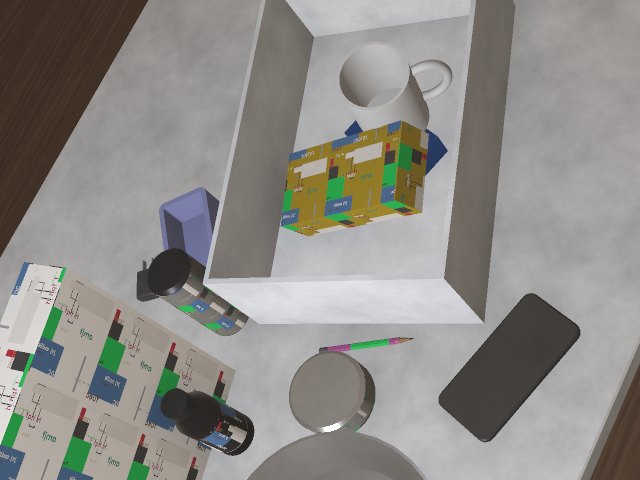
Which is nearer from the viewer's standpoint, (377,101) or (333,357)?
(333,357)

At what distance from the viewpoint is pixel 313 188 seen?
1.131 meters

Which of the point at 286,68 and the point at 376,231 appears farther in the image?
the point at 286,68

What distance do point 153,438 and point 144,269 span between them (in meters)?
0.277

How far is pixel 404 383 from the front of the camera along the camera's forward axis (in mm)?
1060

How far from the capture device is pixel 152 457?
1.041m

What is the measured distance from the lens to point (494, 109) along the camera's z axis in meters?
1.106

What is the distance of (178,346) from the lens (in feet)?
3.482

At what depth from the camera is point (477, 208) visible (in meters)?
1.044

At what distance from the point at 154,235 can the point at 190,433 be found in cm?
32.3

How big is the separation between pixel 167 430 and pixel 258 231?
0.794ft

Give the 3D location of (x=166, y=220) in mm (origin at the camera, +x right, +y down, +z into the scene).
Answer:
(-180, -23, 1235)

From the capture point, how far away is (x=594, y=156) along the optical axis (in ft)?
3.513

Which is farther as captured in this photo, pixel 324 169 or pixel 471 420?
pixel 324 169

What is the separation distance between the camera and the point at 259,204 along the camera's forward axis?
1.167 metres

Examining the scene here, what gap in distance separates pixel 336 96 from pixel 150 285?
0.335m

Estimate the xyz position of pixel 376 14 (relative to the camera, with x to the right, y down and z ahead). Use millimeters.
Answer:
(66, -265, 1237)

